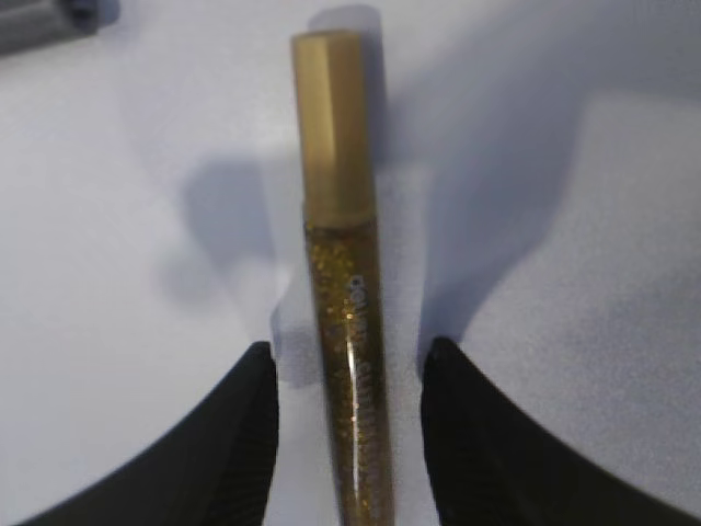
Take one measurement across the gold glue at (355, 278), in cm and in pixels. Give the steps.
Actual size ≈ 1.3 cm
Edge pixels: (312, 281), (379, 277)
Size in the image = √((379 - 312)² + (281 - 277)²) = 67 px
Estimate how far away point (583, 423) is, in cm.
12.3
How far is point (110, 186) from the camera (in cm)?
11.3
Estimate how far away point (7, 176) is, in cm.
11.6
